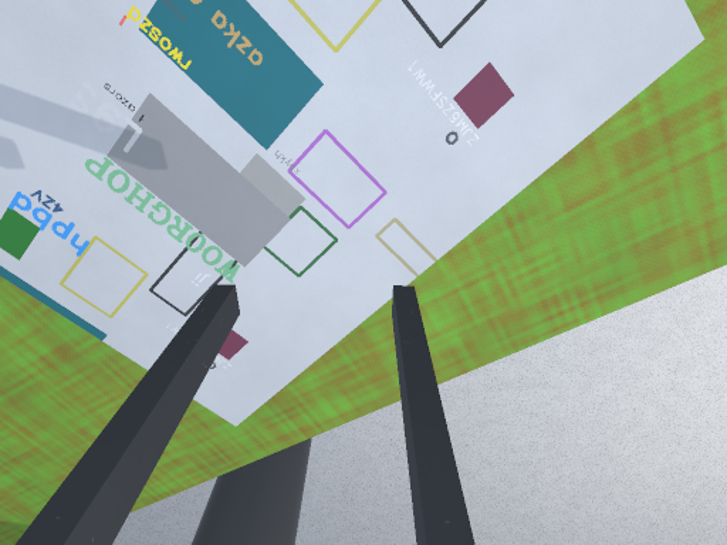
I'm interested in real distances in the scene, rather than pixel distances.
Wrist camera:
Distance from point (605, 54) to point (442, 226)? Tell me briefly.
Answer: Straight line: 9cm.
How far away from the viewer does point (605, 54) sit? Answer in a sentence.
Answer: I'd say 15cm.
How much more depth does point (465, 474) have than point (516, 124)? Answer in a sentence.
Answer: Depth difference is 149cm.
Estimate how far point (398, 145) lies from point (269, 382) in the physical scene. Answer in a sentence.
Answer: The distance is about 15cm.
What depth does the camera see point (269, 382) at? Tell me briefly.
Answer: Around 22cm.
How far is point (516, 124) located from point (78, 43)? Tell me briefly.
Answer: ~18cm
Please report the distance between the lens and point (398, 145). Answer in a sentence.
Answer: I'd estimate 16cm.
Quick one: depth of point (78, 43)? Tell me briefly.
Answer: About 15cm.
